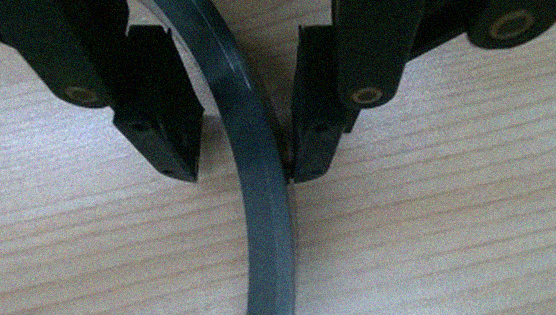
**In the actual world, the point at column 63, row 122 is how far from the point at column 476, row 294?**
Around 15.7 cm, point to point.

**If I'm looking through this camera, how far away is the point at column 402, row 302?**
12.1 cm or so.

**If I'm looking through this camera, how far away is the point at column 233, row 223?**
Roughly 12.3 cm from the viewpoint.

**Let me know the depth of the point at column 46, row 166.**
The point at column 46, row 166 sits about 12.7 cm away.

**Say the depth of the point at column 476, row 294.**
11.9 cm, roughly.

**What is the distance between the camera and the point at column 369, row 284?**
Looks like 12.2 cm.

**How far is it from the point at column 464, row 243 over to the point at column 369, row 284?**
My estimate is 3.5 cm.

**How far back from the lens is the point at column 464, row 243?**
It's 12.0 cm away.

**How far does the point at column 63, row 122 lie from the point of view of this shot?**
It's about 12.8 cm away.

